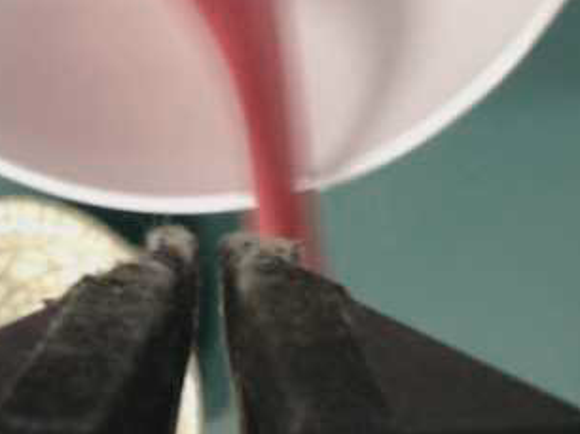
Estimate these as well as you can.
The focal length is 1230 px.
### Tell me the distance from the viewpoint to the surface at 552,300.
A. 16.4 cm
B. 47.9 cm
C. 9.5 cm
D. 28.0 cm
D

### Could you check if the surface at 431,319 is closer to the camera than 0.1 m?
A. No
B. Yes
A

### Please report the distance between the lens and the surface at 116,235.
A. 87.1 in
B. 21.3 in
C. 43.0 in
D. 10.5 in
D

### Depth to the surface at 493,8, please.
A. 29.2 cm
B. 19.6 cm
B

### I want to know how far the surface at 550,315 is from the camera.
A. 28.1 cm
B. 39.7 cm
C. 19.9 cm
A

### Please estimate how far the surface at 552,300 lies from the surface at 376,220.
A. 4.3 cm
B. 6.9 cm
A

